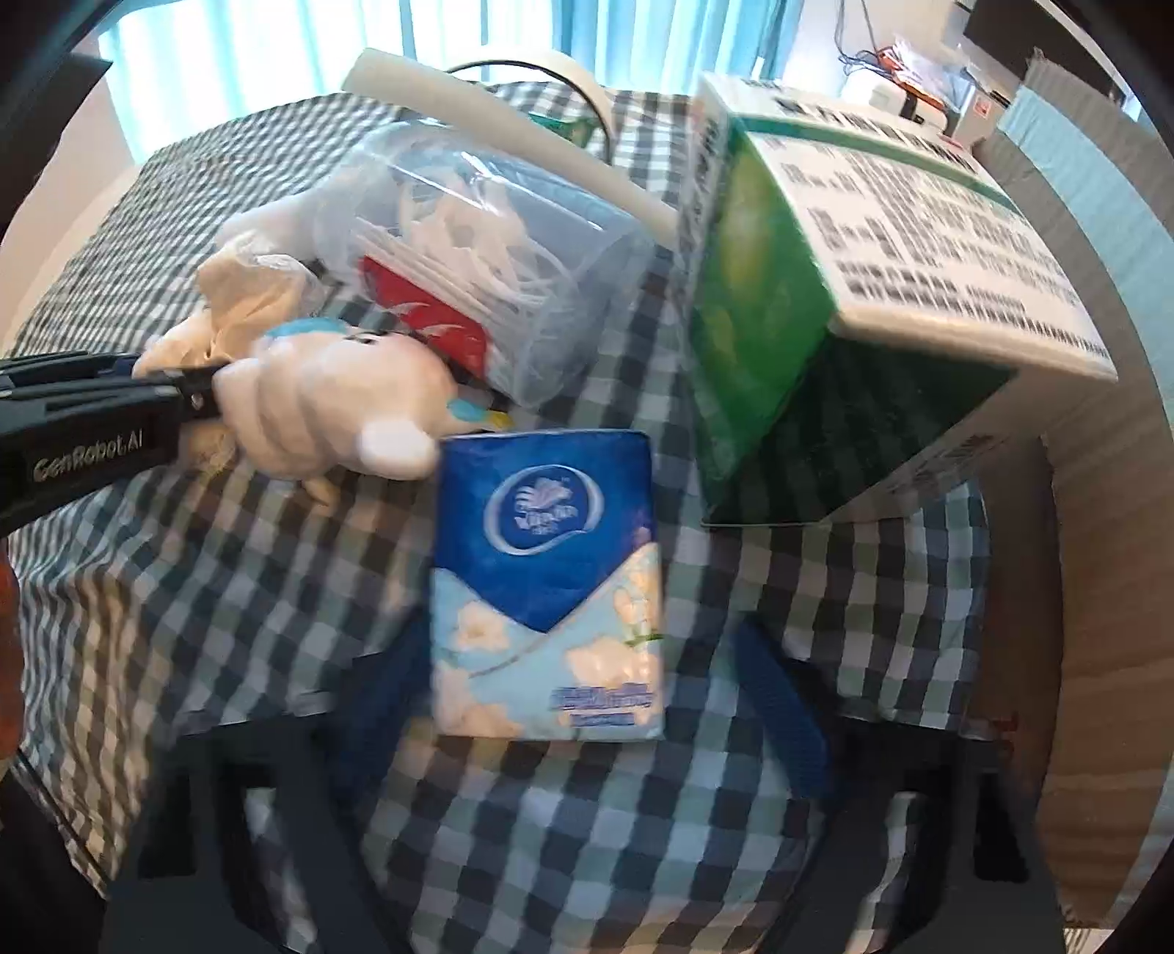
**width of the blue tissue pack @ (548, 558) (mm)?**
The blue tissue pack @ (548, 558): about 51 mm.

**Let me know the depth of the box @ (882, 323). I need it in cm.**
Its depth is about 4.1 cm.

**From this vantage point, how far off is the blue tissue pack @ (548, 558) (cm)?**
Estimated at 9.7 cm.

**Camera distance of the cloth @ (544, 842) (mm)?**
About 85 mm.

